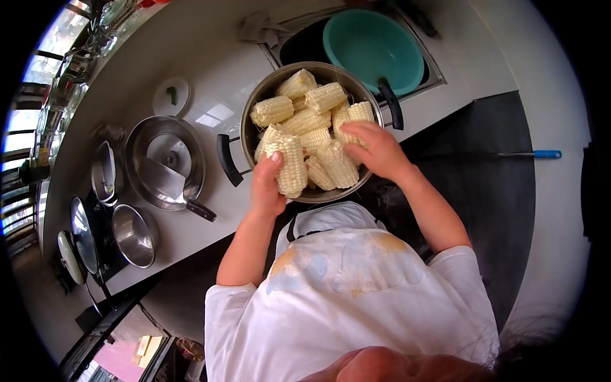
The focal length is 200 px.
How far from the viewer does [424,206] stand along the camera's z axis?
0.948ft

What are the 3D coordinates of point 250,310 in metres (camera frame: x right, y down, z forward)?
(-0.072, 0.178, 0.247)

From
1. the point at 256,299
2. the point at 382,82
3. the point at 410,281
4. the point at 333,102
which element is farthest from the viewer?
the point at 382,82

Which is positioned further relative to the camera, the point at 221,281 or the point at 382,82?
the point at 382,82

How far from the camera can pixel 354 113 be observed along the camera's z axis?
376 millimetres

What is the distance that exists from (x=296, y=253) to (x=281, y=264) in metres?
0.031

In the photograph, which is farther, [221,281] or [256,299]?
[221,281]

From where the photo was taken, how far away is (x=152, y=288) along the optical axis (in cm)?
160.7

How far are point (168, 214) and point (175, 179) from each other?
0.467 feet

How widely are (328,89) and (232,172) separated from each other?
259mm

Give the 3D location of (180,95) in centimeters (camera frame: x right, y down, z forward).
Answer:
(-37.5, -30.6, 47.9)

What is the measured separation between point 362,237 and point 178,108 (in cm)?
61.6

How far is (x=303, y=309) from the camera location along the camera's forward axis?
0.209 m

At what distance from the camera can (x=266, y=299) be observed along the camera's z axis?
24.8cm

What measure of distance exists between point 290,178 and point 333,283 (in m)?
0.166

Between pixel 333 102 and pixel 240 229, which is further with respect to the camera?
pixel 333 102

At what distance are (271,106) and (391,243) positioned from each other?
33.9 centimetres

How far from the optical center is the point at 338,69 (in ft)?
1.154

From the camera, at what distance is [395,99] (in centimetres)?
34.6

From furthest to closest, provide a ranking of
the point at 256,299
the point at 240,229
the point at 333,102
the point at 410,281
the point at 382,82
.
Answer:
the point at 382,82
the point at 333,102
the point at 240,229
the point at 256,299
the point at 410,281

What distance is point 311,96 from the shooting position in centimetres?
35.9

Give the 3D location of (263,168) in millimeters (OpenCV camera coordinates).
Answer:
(-50, -33, 275)

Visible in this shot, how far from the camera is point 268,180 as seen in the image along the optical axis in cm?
28.3
